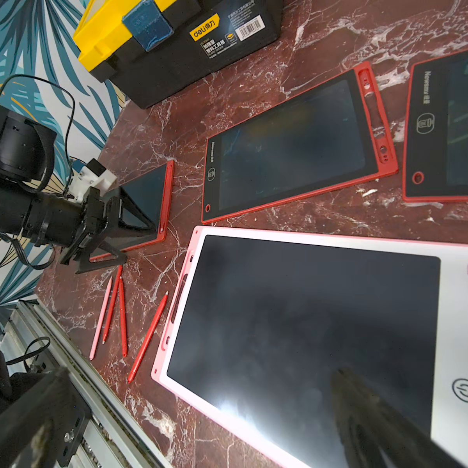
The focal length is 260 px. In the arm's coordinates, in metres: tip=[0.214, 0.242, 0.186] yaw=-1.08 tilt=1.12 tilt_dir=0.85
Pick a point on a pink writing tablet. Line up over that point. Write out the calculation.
Pink writing tablet: pixel (296, 316)
Where the gripper would land: (322, 392)
Offset right in the image ≈ -0.010 m
Offset up in the image ≈ 0.058 m
Image right, in the arm's axes = (cos(yaw), sin(yaw)) = (cos(-1.08), sin(-1.08)) = (0.471, -0.882)
Image up, in the arm's axes = (-sin(yaw), cos(yaw)) = (0.882, 0.471)
Move = offset right × image right + offset up × image up = -0.010 × (0.471, -0.882) + 0.058 × (0.882, 0.471) = (0.046, 0.036) m
Goal = tip + move = (0.214, 0.242) + (0.046, 0.036) = (0.260, 0.278) m
Length of the move = √(0.046² + 0.036²) = 0.058 m
Lined up before the move (within 0.02 m)? 0.058 ≥ 0.02, so no
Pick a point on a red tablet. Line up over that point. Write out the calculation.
Red tablet: pixel (144, 190)
Where the gripper would land: (322, 392)
Offset right in the image ≈ -0.242 m
Offset up in the image ≈ 0.297 m
Image right, in the arm's axes = (cos(yaw), sin(yaw)) = (cos(-1.08), sin(-1.08)) = (0.471, -0.882)
Image up, in the arm's axes = (-sin(yaw), cos(yaw)) = (0.882, 0.471)
Move = offset right × image right + offset up × image up = -0.242 × (0.471, -0.882) + 0.297 × (0.882, 0.471) = (0.148, 0.353) m
Goal = tip + move = (0.214, 0.242) + (0.148, 0.353) = (0.362, 0.595) m
Length of the move = √(0.148² + 0.353²) = 0.383 m
Lined up before the move (within 0.02 m)? 0.383 ≥ 0.02, so no
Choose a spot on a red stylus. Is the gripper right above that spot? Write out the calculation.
Red stylus: pixel (148, 337)
Where the gripper would land: (322, 392)
Offset right in the image ≈ -0.206 m
Offset up in the image ≈ 0.059 m
Image right, in the arm's axes = (cos(yaw), sin(yaw)) = (cos(-1.08), sin(-1.08)) = (0.471, -0.882)
Image up, in the arm's axes = (-sin(yaw), cos(yaw)) = (0.882, 0.471)
Move = offset right × image right + offset up × image up = -0.206 × (0.471, -0.882) + 0.059 × (0.882, 0.471) = (-0.045, 0.209) m
Goal = tip + move = (0.214, 0.242) + (-0.045, 0.209) = (0.169, 0.451) m
Length of the move = √((-0.045)² + 0.209²) = 0.214 m
Lined up (within 0.02 m)? 0.214 ≥ 0.02, so no
